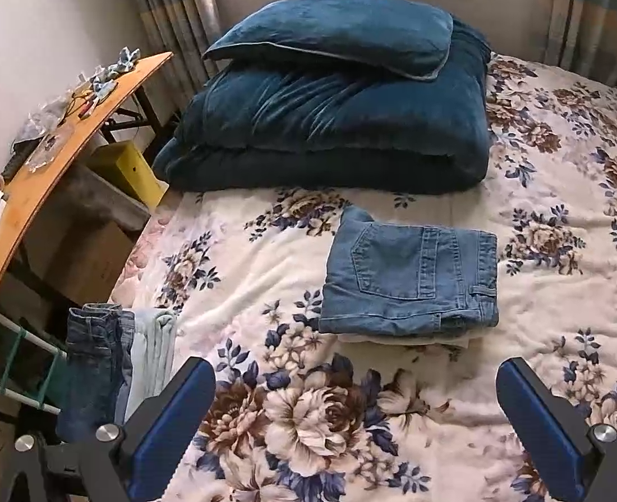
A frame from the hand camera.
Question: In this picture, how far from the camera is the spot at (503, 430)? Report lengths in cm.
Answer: 42.8 cm.

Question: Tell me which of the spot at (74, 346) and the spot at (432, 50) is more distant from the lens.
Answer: The spot at (432, 50).

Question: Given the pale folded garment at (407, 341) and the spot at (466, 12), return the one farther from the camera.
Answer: The spot at (466, 12).

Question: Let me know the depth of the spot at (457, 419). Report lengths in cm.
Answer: 45.6 cm.

